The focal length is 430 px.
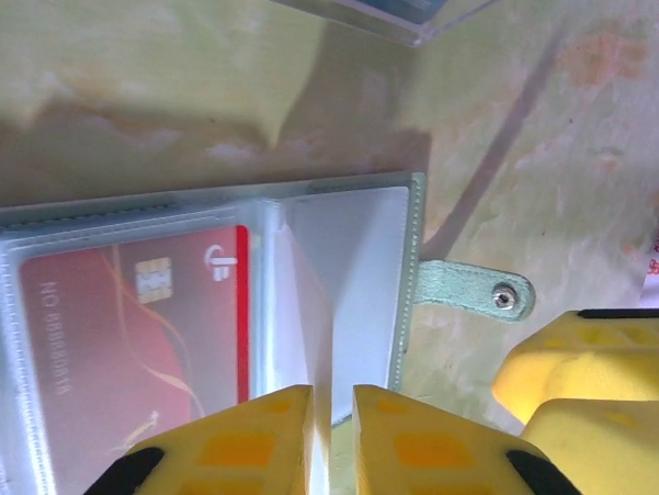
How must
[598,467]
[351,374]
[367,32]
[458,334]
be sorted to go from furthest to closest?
[458,334]
[351,374]
[367,32]
[598,467]

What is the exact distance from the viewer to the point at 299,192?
133mm

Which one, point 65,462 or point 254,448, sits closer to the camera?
point 254,448

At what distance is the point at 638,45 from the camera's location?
31.0cm

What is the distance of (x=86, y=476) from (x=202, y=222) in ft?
0.229

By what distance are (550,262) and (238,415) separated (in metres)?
0.289

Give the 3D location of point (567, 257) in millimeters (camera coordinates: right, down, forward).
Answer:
(181, 7, 325)

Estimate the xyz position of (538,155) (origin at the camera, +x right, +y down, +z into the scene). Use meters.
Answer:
(0.121, -0.053, 0.248)

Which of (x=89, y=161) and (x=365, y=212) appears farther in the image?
(x=365, y=212)

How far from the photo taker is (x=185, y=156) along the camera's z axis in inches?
4.42

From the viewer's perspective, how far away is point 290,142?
0.435 feet

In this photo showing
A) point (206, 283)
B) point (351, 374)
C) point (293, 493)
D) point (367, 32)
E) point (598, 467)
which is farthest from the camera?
point (351, 374)

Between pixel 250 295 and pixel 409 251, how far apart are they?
0.077 metres

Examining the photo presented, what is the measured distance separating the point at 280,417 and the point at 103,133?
0.244 ft

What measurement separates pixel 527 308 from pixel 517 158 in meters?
0.092

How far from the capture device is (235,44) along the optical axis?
0.371 feet

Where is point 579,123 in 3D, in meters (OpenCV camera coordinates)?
(0.161, -0.080, 0.275)

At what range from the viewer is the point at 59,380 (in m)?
0.096

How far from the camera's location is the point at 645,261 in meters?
0.511

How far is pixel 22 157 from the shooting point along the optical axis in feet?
0.292

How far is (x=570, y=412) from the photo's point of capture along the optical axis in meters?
0.089

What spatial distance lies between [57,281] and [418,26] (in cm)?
13.3

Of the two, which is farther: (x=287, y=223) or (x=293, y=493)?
(x=287, y=223)
